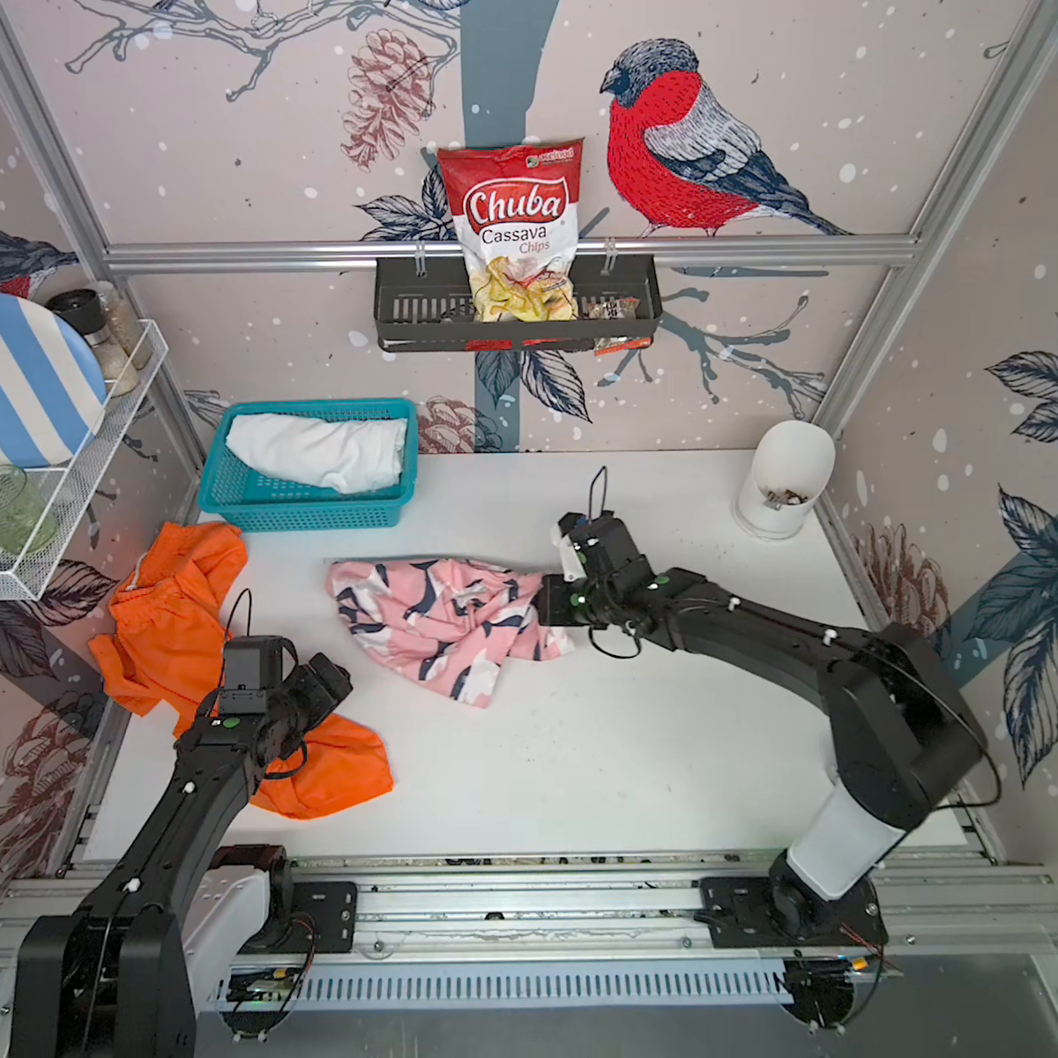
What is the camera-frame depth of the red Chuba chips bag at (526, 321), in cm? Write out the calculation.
True span ≈ 13.6 cm
Edge pixels: (477, 324), (575, 318)
Span in pixels = √((575 - 477)² + (324 - 318)²) = 98 px
Focal length ≈ 640 px
Depth = focal length × true span / span in pixels = 640 × 13.6 / 98 = 88.8 cm
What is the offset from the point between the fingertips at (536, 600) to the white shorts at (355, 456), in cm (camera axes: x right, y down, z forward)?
-30.1, -22.6, 23.5
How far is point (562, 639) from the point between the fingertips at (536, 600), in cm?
6.6
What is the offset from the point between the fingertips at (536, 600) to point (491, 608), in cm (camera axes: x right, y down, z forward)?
-6.4, 1.3, 1.0
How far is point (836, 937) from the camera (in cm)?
72.8
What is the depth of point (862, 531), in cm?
112.4
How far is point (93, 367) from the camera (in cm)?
81.4
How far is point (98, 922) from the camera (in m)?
0.425
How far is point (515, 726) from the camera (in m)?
0.905
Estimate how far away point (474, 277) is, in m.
0.898
